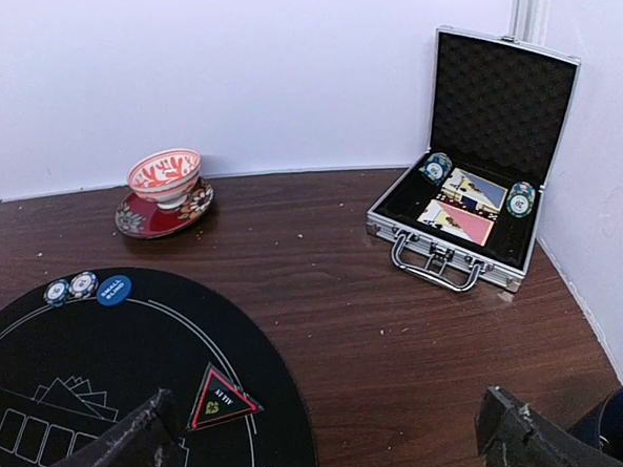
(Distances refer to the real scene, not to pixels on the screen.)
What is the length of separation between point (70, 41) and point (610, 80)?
78.9cm

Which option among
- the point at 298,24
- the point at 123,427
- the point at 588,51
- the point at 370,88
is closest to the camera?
the point at 123,427

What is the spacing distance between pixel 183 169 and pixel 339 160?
262 mm

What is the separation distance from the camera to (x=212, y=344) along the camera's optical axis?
33.3cm

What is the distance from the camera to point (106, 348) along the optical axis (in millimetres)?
325

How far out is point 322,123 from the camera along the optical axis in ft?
1.833

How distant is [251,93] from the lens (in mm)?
523

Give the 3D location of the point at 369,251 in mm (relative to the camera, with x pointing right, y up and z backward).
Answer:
(70, -22, -430)

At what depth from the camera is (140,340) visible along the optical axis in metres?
0.335

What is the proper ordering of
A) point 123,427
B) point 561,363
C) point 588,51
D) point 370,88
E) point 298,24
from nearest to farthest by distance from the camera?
1. point 123,427
2. point 561,363
3. point 588,51
4. point 298,24
5. point 370,88

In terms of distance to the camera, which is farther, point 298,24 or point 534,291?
point 298,24

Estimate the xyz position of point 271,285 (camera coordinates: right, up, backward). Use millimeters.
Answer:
(-45, -59, -395)

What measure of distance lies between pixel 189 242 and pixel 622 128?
57.4 cm

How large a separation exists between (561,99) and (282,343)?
46.2 centimetres

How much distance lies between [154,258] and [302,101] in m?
0.322

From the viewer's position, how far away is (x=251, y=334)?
342 millimetres

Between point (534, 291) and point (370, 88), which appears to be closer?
point (534, 291)

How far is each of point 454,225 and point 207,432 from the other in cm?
35.9

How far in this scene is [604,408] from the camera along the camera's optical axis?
180 mm

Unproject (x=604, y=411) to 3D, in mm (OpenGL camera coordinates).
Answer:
(225, -141, -185)

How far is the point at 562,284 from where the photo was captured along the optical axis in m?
0.362

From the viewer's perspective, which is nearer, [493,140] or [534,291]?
[534,291]

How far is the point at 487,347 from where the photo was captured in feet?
1.028
